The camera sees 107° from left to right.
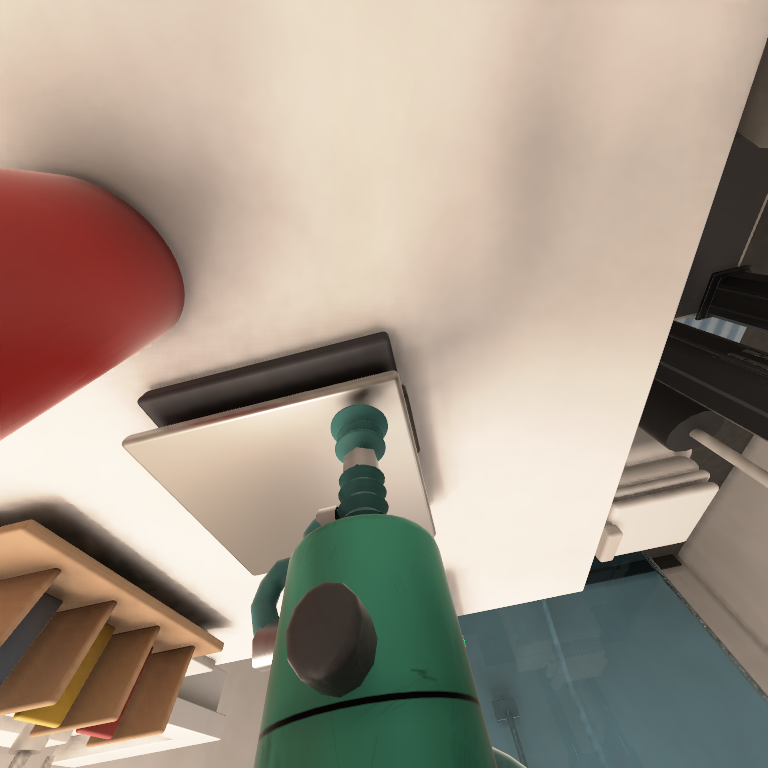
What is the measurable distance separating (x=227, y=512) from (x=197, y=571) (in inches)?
6.02

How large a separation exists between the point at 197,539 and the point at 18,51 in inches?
10.99

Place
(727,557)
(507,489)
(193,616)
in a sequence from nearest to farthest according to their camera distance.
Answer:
(507,489) → (193,616) → (727,557)

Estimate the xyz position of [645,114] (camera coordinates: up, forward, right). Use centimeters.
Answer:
(10.9, 11.4, 10.6)

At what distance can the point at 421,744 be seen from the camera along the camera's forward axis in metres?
0.038

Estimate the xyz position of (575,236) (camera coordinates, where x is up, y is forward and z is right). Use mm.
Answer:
(71, 136, 93)

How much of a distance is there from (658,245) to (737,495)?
268.6 centimetres

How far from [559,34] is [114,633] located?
49.6cm

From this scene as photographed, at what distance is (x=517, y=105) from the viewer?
11.0 centimetres

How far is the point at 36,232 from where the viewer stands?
7.6 cm

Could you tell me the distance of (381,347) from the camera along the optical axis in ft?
0.475

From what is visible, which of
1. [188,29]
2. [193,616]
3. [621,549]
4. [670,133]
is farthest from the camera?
[621,549]

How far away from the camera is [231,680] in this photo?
1386mm

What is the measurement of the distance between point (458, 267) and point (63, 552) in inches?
12.40

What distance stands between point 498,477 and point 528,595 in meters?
0.241

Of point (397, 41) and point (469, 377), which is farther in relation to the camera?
point (469, 377)

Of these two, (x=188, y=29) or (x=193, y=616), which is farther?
(x=193, y=616)

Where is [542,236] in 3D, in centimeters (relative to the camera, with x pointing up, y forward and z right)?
(7.1, 13.5, 7.6)

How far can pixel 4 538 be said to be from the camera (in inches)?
7.06

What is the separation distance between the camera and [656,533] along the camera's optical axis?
1.020 meters

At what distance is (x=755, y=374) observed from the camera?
0.489m

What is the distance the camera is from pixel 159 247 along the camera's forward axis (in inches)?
4.66

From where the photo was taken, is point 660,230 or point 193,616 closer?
point 660,230
